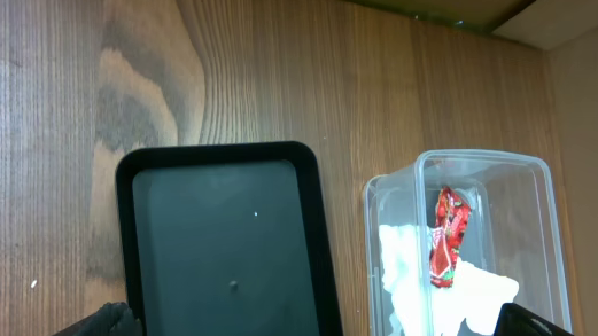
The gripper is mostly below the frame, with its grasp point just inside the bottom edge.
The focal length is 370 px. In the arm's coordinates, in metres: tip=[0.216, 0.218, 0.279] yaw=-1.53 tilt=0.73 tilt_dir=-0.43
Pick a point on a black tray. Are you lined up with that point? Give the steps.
Black tray: at (231, 278)
Where the gripper would land, going straight down: (201, 275)
Error right in the image: about 0.029 m
Error up in the image: about -0.003 m
Image right, in the arm's axes = (cos(yaw), sin(yaw)) = (cos(-1.53), sin(-1.53)) = (0.041, -0.999)
Image up, in the arm's axes = (-sin(yaw), cos(yaw)) = (0.999, 0.041)
Move = error right * image right + error up * image up = 0.029 * (0.041, -0.999) + (-0.003) * (0.999, 0.041) = (-0.002, -0.029) m
Goal = tip + move = (0.216, 0.218) + (-0.002, -0.029) = (0.214, 0.189) m
Length of the move = sqrt((-0.002)^2 + (-0.029)^2) = 0.029 m
Lined up (within 0.02 m)? 0.029 >= 0.02, so no
